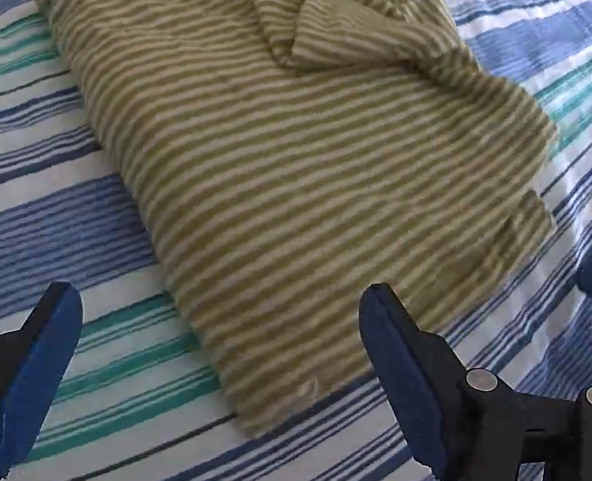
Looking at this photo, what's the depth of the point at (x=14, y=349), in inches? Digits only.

2.9

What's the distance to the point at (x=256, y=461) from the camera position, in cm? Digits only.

16.5

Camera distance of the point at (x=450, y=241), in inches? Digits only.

8.9

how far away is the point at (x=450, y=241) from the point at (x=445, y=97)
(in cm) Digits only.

9.6

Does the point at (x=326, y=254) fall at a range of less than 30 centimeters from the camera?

Yes

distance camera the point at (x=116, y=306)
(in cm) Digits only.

17.5

